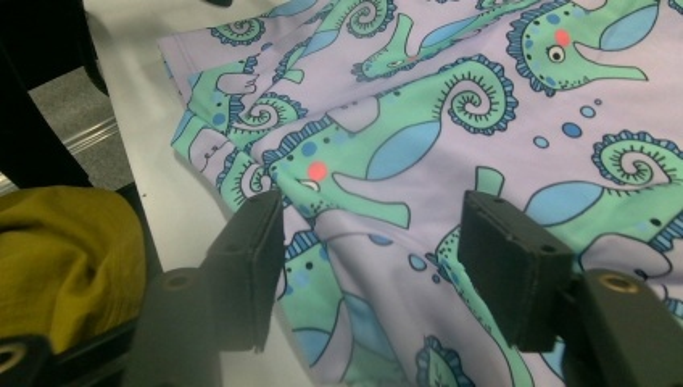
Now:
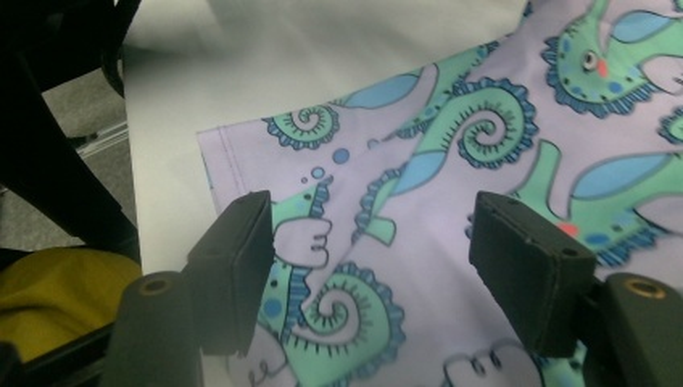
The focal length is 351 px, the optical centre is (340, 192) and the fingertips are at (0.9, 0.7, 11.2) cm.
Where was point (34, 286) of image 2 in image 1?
[15, 207]
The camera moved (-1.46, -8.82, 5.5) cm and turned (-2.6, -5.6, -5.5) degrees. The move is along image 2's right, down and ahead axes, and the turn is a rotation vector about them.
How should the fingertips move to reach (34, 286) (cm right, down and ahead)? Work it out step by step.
Match in image 1: (15, 207)
Lens distortion: small
Corrected for the turn = (15, 207) rotated by (2.6, 5.6, 5.5) degrees = (74, 163)
Parallax in y = 163 - 286 = -123 px
Pixels from centre = 163 - 192 = -29 px
Depth = (focal length × move down - pixels from centre × move ahead) / parallax = (351 × (-8.82) - (-29) × 5.5) / (-123) = (-3095.82 - (-159.5)) / (-123) = -2936.32 / (-123) = 23.9 cm
Right of the camera ≈ -21.1 cm
Down from the camera ≈ 6.4 cm
From the fingertips = (right, down, depth) - fingertips = (-21.1, 6.4, 23.9) - (0.9, 0.7, 11.2) = (-22.0, 5.7, 12.7) cm
Between the fingers? no
